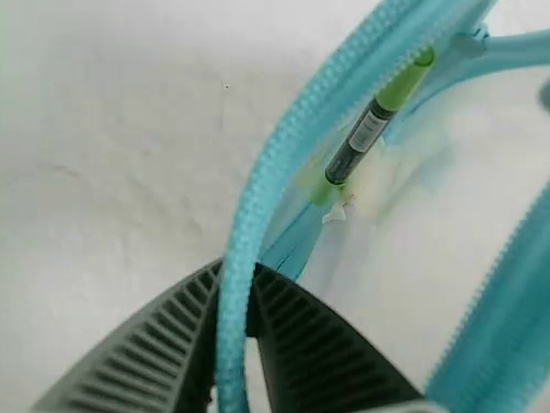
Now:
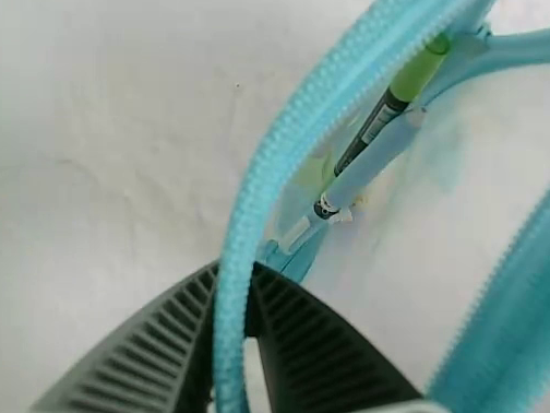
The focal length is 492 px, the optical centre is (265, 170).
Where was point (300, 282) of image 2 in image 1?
[297, 281]
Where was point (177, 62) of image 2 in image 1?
[167, 65]
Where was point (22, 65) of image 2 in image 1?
[13, 70]
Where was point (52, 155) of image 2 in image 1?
[45, 160]
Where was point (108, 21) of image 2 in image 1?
[98, 25]
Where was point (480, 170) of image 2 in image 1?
[474, 170]
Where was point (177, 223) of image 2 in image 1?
[169, 226]
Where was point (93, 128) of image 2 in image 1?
[84, 132]
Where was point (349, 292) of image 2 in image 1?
[342, 294]
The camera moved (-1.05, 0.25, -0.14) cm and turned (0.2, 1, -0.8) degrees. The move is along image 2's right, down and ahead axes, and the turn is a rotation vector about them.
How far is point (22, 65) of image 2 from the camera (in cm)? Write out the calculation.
Match in image 1: (13, 70)
Lens distortion: small
With the camera's turn undone = (13, 70) rotated by (-0.2, -1, 0.8) degrees = (4, 67)
Parallax in x = 4 - 22 = -18 px
Pixels from centre = 4 - 265 = -261 px
Depth = (focal length * move right - pixels from centre * move ahead) / parallax = (492 * (-1.05) - (-261) * (-0.14)) / (-18) = (-516.6 - 36.54) / (-18) = -553.14 / (-18) = 30.7 cm
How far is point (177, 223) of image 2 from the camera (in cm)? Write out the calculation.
Match in image 1: (169, 226)
Lens distortion: small
With the camera's turn undone = (169, 226) rotated by (-0.2, -1, 0.8) degrees = (159, 227)
Parallax in x = 159 - 177 = -18 px
Pixels from centre = 159 - 265 = -106 px
Depth = (focal length * move right - pixels from centre * move ahead) / parallax = (492 * (-1.05) - (-106) * (-0.14)) / (-18) = (-516.6 - 14.84) / (-18) = -531.44 / (-18) = 29.5 cm
